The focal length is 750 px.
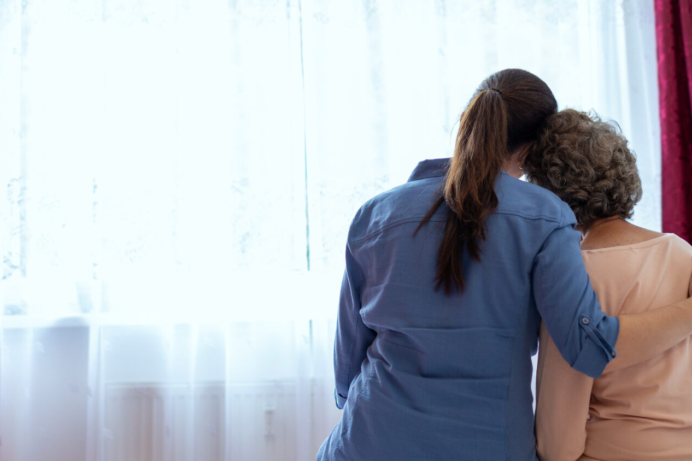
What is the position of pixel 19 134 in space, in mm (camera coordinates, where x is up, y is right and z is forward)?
(326, -1105, 2594)

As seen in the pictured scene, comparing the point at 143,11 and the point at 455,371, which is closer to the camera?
the point at 455,371

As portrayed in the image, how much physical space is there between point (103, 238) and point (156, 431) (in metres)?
0.67

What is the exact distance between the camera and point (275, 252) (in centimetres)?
258

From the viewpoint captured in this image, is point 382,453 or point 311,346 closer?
point 382,453

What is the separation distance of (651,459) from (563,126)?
590 mm

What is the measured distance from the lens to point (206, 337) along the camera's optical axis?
2598 mm

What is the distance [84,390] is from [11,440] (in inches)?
10.7

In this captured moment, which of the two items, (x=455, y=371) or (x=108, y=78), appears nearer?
(x=455, y=371)

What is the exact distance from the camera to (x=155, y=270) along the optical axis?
2581mm

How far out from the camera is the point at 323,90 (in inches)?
103

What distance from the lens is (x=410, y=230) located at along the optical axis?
123 cm

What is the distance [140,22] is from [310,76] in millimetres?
625

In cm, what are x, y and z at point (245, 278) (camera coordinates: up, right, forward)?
(-16, -34, 258)

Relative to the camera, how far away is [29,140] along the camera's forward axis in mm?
2594

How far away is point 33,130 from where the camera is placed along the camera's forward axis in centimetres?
260

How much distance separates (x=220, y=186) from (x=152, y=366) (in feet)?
2.14

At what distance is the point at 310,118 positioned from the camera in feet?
8.57

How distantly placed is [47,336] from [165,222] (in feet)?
1.83

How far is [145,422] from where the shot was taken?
2.60 meters

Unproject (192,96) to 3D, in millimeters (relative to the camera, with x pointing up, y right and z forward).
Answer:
(465, -533, 2627)
